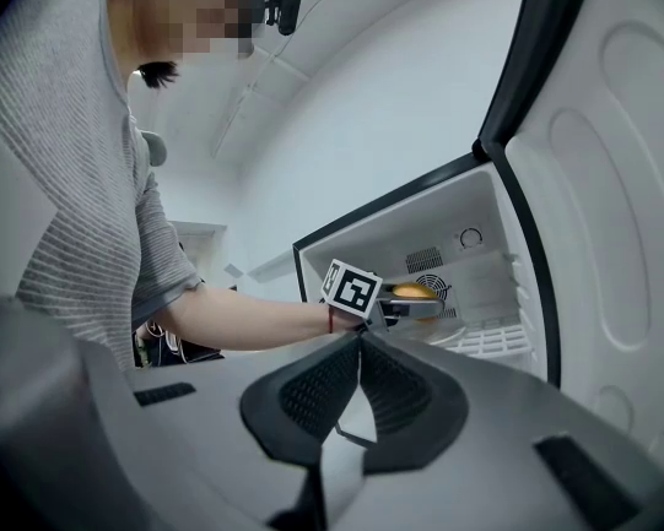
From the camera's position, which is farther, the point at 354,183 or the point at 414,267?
the point at 354,183

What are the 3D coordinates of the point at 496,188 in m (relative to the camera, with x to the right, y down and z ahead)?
(0.185, -0.084, 0.149)

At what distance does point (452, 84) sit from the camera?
21.58 inches

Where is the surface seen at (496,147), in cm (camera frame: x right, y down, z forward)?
(14.0, -9.9, 10.2)

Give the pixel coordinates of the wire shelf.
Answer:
[497, 339]

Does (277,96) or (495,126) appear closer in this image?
(495,126)

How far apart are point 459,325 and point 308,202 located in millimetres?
1276

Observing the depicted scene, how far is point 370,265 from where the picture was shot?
51.0cm

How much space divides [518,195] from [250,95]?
242.5 cm

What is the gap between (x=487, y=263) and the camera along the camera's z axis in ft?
0.996

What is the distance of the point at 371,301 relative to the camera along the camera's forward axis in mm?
266

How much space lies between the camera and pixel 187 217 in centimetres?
191.3

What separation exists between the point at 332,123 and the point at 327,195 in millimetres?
580

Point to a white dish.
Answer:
[438, 331]

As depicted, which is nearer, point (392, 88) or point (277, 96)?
point (392, 88)

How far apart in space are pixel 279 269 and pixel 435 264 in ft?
5.433

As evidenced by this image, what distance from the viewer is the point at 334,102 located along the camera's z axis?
44.35 inches

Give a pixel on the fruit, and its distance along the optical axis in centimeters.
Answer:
(414, 292), 30.7 centimeters

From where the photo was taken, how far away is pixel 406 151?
795 millimetres

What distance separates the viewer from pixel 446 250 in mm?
369
